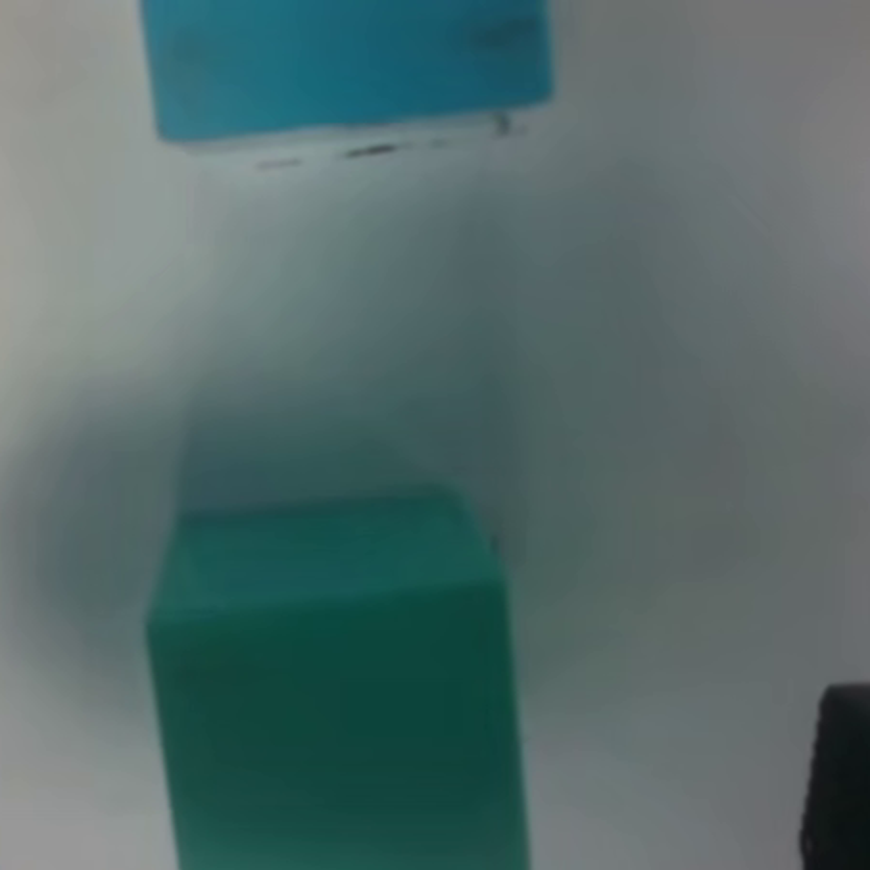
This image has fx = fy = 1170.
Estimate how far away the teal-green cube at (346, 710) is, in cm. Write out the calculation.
Real size ≈ 3.6 cm
Endpoints: (162, 730), (514, 692)
Apparent size = √((514 − 162)² + (730 − 692)²) = 354 px
Depth = focal length × real size / apparent size = 1170 × 3.6 / 354 = 11.9 cm
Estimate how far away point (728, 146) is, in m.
0.14
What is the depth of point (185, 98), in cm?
11.2
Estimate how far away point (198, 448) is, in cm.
14.6
